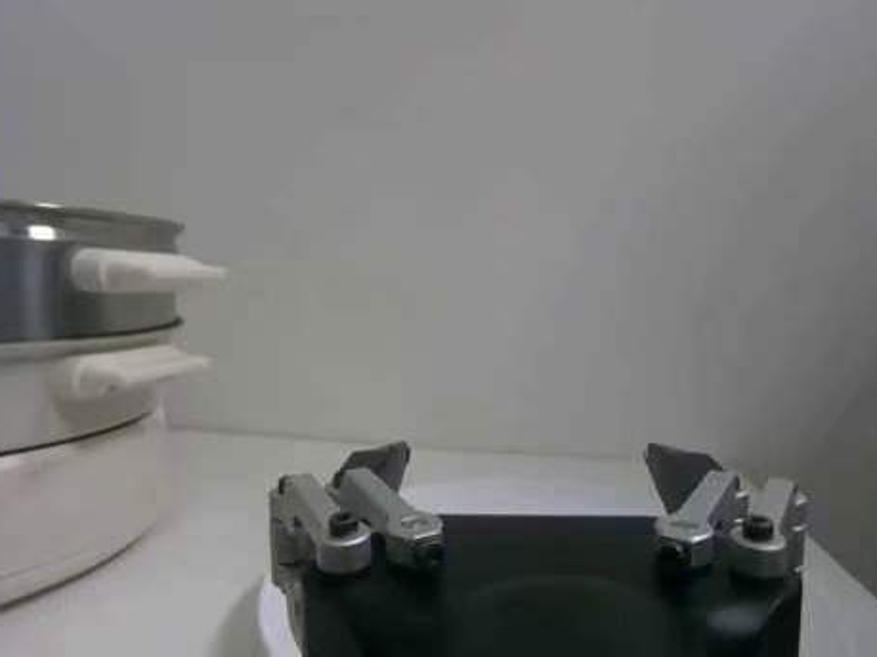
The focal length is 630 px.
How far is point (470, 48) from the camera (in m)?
0.679
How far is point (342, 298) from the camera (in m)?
0.695
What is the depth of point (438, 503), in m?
0.469
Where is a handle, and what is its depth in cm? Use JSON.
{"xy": [107, 270], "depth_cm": 34.0}
